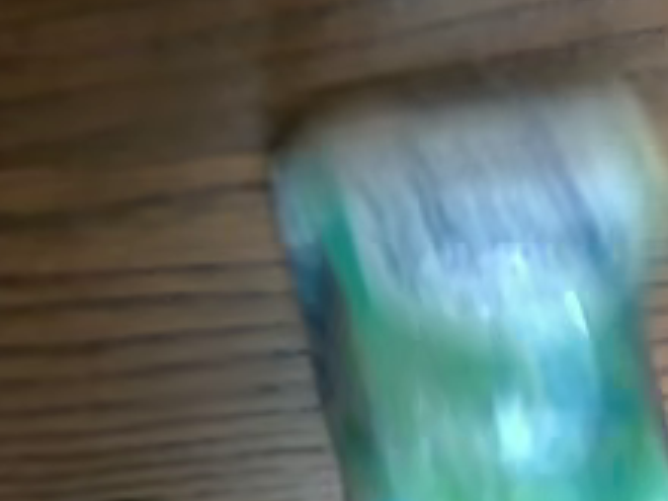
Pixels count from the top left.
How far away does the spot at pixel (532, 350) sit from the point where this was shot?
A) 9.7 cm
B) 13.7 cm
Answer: B
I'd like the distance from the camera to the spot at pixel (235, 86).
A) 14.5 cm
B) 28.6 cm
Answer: A
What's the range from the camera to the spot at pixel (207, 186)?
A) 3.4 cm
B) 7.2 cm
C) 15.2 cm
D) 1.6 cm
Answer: C
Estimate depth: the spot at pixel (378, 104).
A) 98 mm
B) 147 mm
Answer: B
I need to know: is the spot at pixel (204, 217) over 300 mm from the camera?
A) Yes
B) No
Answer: B
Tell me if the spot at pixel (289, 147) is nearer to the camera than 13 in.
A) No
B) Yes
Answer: B
